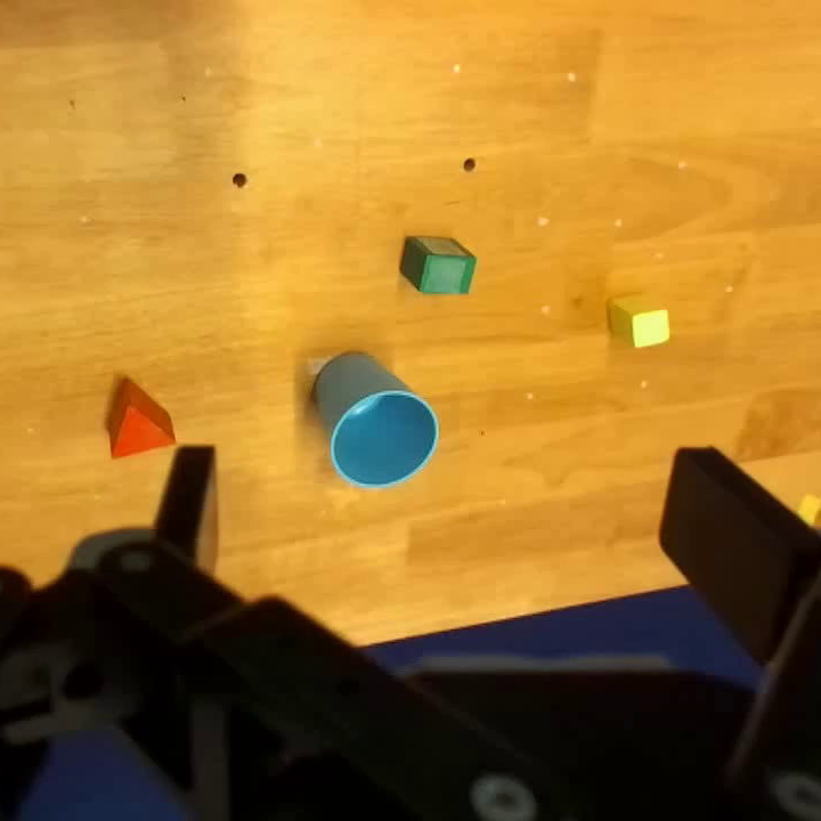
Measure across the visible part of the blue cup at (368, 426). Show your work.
Actual size ≈ 10.4 cm
Edge pixels: (316, 381), (418, 469)
Size in pixels = √((418 − 316)² + (469 − 381)²) = 135 px
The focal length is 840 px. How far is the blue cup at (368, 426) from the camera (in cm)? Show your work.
Distance from the camera = focal length × actual size / size in pixels = 840 × 10.4 / 135 = 64.7 cm
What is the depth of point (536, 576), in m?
0.81
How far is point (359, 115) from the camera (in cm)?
56.0
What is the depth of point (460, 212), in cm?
61.0
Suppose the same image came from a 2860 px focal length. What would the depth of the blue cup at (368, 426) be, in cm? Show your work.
Distance from the camera = focal length × actual size / size in pixels = 2860 × 10.4 / 135 = 220.3 cm
